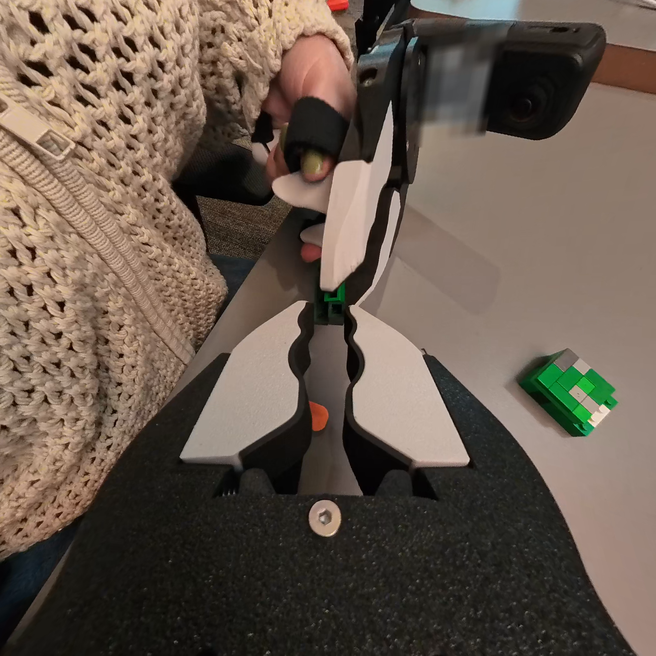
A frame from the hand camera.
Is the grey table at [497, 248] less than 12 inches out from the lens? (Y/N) Y
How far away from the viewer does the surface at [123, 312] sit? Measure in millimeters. About 134 millimeters
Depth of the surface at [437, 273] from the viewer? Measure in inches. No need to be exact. About 8 inches
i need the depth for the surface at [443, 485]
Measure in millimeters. About 58 millimeters
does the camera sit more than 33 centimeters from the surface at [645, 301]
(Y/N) N
